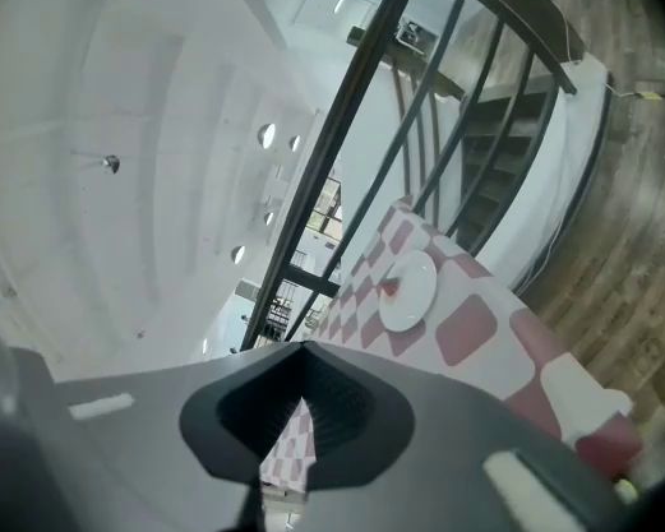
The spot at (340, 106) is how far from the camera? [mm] 502 millimeters
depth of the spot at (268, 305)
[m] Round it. 0.94 meters
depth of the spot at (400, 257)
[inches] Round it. 18 inches
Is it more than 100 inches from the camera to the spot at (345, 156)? No
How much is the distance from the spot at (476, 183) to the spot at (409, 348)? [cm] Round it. 72 centimeters
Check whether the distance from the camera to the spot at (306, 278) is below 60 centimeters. No
